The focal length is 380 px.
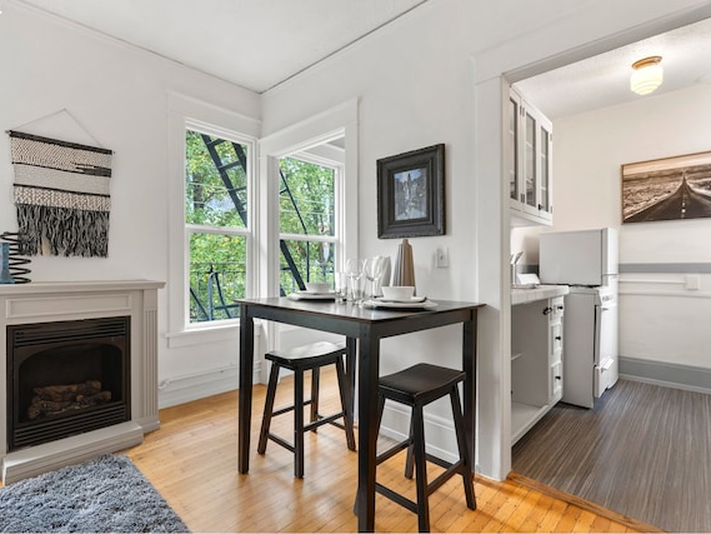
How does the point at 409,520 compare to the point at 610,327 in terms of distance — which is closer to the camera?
the point at 409,520

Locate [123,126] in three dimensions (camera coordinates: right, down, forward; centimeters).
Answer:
(-172, -104, 277)

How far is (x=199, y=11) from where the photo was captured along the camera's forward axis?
2394mm

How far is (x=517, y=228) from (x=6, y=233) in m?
4.10

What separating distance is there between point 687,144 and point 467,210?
9.38ft

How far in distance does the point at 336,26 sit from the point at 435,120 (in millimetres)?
1004

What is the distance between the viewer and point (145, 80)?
2.87 metres

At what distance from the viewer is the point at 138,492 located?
5.90ft

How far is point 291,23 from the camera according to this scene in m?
2.52

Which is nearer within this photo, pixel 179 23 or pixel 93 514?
pixel 93 514

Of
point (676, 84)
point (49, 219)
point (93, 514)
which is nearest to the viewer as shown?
point (93, 514)

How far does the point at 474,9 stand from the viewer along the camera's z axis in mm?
2108

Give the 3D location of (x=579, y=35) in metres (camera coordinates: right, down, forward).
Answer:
(1.01, -1.05, 1.75)

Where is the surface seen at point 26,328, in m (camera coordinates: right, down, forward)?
(-1.83, 0.34, 2.06)

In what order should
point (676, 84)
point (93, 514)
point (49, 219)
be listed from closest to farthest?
point (93, 514), point (49, 219), point (676, 84)

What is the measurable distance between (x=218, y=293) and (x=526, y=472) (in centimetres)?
265

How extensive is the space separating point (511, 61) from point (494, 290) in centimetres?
116

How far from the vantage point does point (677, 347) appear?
3.55m

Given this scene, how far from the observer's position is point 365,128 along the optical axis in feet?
8.70

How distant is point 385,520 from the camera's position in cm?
166

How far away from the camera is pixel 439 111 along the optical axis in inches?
88.8

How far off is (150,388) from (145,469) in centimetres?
62
